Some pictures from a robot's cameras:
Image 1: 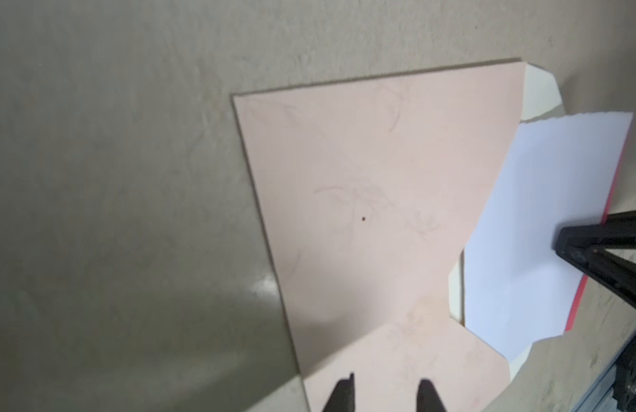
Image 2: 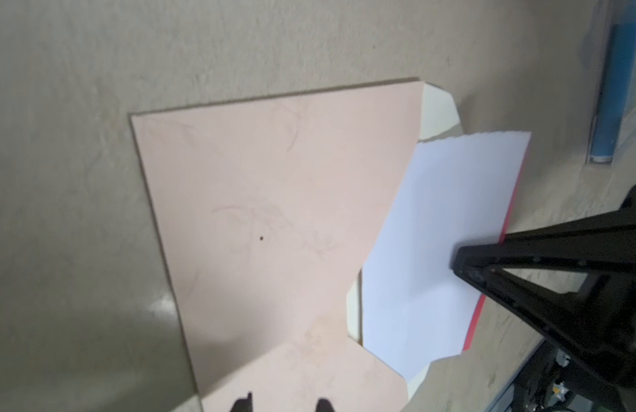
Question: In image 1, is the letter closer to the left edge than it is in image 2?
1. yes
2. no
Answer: 2.

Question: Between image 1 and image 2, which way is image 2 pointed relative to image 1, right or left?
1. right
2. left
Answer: 1.

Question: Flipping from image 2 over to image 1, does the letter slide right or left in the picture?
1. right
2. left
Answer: 1.

